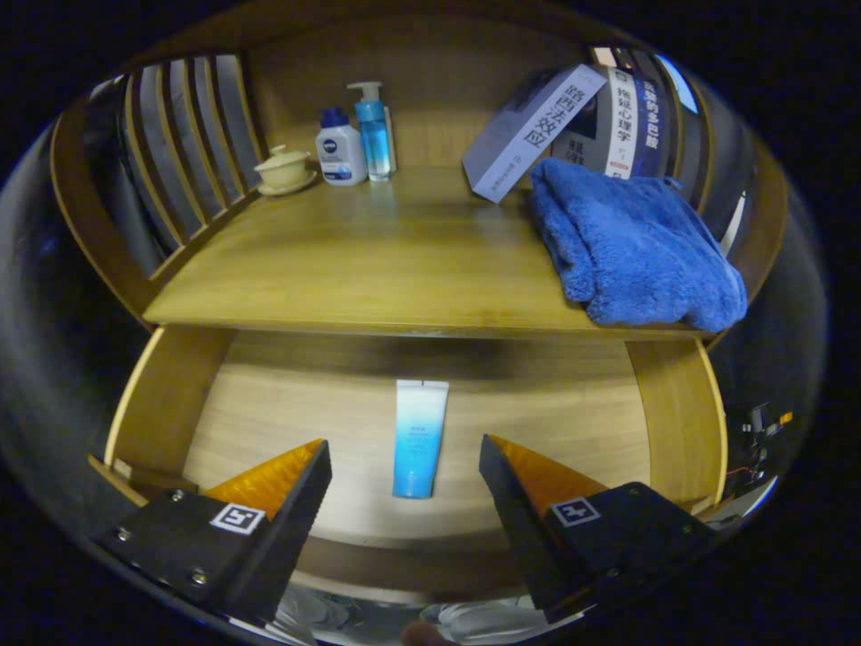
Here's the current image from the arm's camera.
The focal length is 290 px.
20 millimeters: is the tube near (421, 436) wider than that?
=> yep
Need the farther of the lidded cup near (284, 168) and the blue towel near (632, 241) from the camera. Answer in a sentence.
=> Of the lidded cup near (284, 168) and the blue towel near (632, 241), the more remote from the camera is the lidded cup.
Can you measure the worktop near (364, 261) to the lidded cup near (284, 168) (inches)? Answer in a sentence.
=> The direct distance between the worktop near (364, 261) and the lidded cup near (284, 168) works out to 9.1 inches.
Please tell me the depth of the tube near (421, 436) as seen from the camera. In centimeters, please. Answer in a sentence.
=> Along the camera's viewing axis, the tube near (421, 436) is 23.7 centimeters out.
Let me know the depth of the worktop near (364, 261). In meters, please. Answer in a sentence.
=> The worktop near (364, 261) lies at roughly 0.224 meters from the camera.
